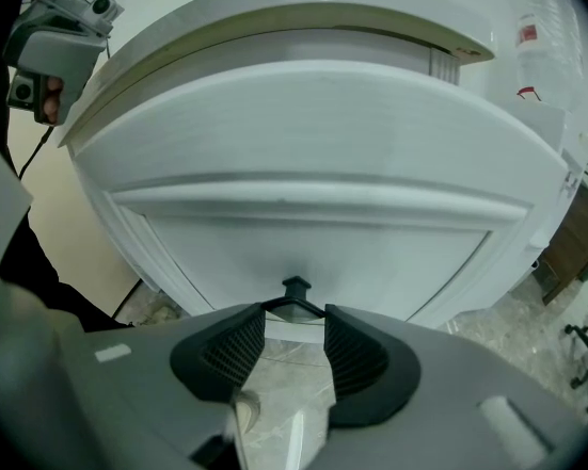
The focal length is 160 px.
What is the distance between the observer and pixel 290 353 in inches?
20.61

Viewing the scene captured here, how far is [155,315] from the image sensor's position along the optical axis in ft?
1.90

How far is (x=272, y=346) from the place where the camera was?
54.2 centimetres

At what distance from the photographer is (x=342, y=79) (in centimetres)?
4.0

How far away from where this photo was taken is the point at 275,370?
47.7cm

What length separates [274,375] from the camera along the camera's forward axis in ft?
1.51

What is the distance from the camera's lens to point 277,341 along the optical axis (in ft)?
1.83
